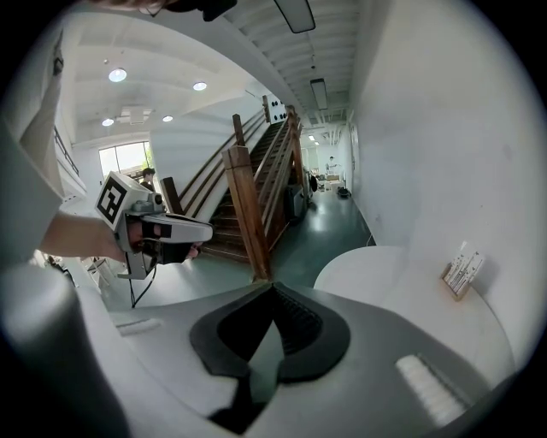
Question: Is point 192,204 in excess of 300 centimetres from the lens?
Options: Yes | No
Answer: No

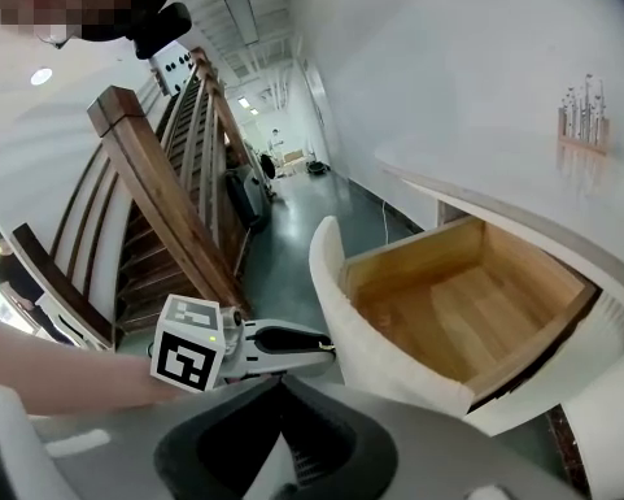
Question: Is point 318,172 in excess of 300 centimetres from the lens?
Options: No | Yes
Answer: Yes

